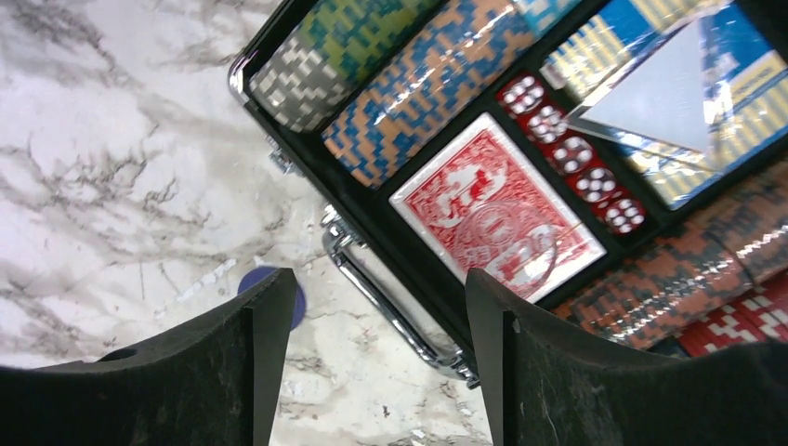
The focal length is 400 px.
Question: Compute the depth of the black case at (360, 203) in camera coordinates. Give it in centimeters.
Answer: Roughly 19.8 cm

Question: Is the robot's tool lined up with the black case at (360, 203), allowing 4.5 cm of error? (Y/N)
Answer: Y

